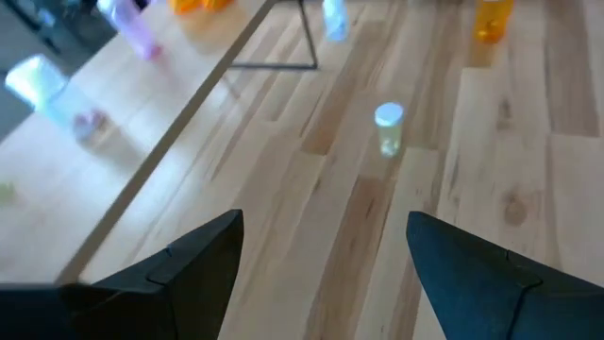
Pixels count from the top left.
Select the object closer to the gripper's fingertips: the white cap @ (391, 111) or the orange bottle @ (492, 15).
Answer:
the white cap
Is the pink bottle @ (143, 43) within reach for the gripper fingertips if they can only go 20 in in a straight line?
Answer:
yes
